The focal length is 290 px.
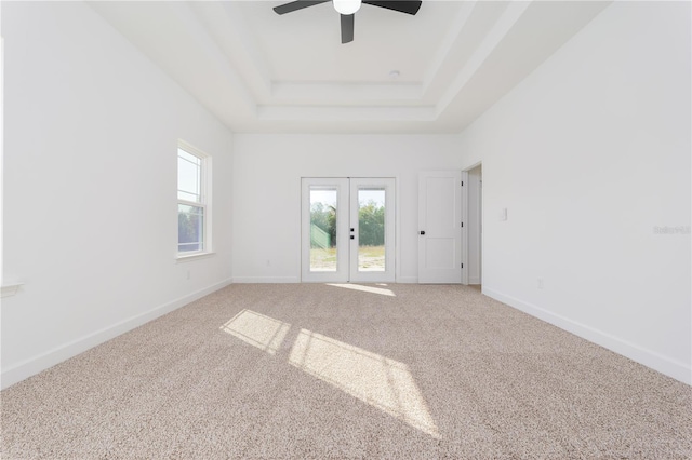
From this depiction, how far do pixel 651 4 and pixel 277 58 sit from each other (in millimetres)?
3386

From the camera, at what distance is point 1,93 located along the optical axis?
1.69m

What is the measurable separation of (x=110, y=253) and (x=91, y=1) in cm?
197

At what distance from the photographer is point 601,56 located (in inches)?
92.1

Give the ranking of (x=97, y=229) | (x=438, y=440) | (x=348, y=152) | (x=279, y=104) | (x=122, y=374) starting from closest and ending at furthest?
(x=438, y=440) < (x=122, y=374) < (x=97, y=229) < (x=279, y=104) < (x=348, y=152)

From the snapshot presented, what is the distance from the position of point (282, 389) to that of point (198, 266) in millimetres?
2875

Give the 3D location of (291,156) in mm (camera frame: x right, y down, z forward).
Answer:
(-984, -1334, 5223)

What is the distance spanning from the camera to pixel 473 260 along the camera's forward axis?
5234mm

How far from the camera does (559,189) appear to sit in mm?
2812

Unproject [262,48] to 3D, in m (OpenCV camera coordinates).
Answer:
(-0.97, -2.12, 3.37)

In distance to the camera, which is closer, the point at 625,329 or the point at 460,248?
the point at 625,329

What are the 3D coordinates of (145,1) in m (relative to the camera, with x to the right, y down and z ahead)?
(-1.56, -1.78, 2.26)

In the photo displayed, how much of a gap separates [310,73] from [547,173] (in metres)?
3.11

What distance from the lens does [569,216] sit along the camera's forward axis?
2.68m

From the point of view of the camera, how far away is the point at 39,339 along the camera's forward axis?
1873 millimetres

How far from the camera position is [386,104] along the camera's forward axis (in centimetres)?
442

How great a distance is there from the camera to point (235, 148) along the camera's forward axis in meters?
5.21

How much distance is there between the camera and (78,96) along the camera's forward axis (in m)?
2.17

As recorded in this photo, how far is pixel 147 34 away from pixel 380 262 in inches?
171

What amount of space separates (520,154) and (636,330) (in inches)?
83.9

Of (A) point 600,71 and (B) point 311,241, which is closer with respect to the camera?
(A) point 600,71

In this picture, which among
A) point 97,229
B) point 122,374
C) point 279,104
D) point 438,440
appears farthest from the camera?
point 279,104

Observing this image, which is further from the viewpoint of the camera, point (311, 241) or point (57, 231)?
point (311, 241)
